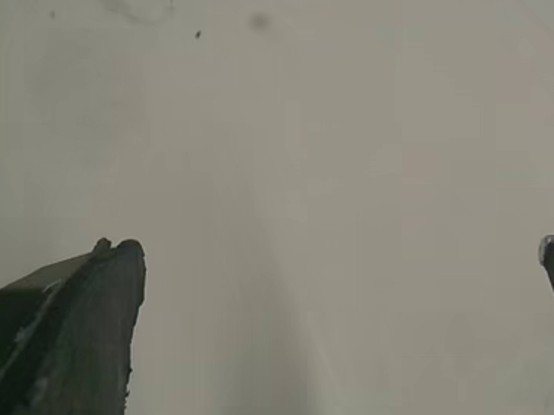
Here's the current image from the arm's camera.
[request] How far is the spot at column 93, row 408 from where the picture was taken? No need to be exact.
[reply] around 76 millimetres
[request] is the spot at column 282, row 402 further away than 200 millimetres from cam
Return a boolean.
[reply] false
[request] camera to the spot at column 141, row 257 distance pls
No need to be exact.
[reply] around 103 millimetres
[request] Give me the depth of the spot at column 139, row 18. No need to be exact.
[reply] around 195 millimetres
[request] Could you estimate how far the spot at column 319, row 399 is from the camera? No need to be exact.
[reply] around 151 millimetres
